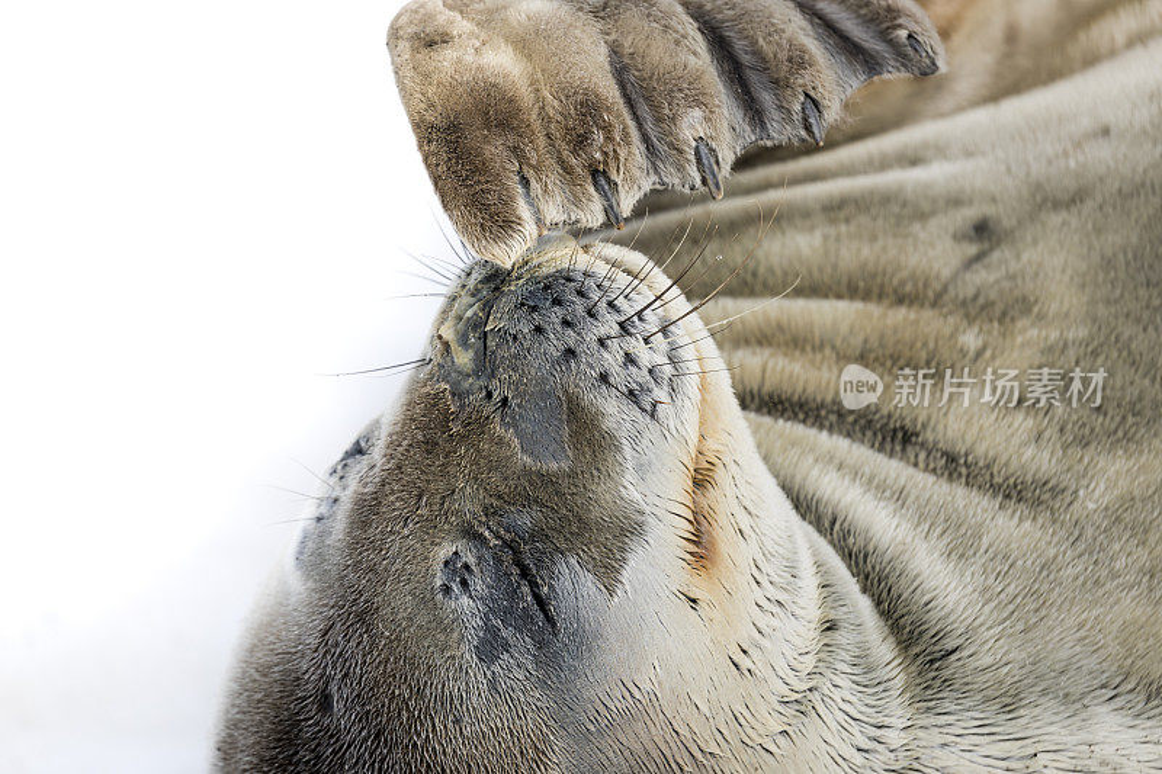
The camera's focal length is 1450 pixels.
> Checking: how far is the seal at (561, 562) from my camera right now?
About 25.4 inches
